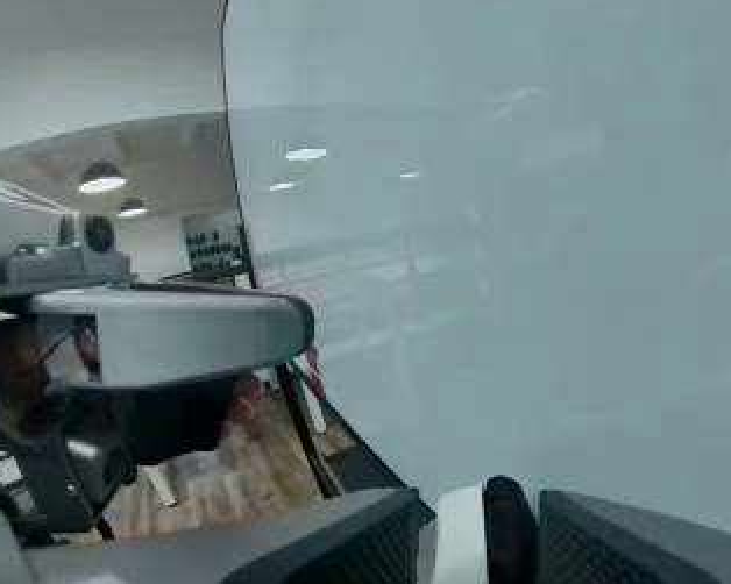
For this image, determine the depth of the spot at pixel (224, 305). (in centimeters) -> 13.2 cm
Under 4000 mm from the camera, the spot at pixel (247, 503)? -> Yes
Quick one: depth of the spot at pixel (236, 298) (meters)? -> 0.135 m
